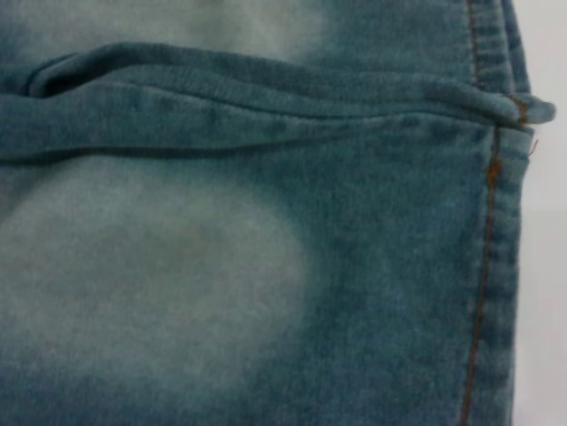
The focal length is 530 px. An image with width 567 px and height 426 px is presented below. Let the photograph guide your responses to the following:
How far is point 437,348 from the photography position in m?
0.21

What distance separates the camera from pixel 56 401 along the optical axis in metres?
0.20

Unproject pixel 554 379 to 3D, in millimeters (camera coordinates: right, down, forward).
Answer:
(101, 63, 207)

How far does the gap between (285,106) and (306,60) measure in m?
0.04

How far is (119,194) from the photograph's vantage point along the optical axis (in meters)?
0.24

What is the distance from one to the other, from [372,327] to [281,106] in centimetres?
10.3

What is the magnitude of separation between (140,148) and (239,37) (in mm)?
78

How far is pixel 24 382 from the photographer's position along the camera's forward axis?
0.21m

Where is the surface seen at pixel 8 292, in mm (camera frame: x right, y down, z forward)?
(-115, 32, 221)

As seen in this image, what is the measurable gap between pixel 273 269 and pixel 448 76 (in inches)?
4.80

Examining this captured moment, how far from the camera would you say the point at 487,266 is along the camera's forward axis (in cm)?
22.2

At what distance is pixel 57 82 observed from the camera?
0.24 m

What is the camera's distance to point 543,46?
268mm

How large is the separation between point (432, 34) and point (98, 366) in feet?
0.70

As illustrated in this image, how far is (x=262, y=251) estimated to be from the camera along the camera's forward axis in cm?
22.6

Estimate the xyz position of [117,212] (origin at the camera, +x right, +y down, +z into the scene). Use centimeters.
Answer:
(-7.5, -0.1, 23.4)

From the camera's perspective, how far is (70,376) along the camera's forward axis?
0.680 feet

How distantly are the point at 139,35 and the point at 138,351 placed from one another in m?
0.16
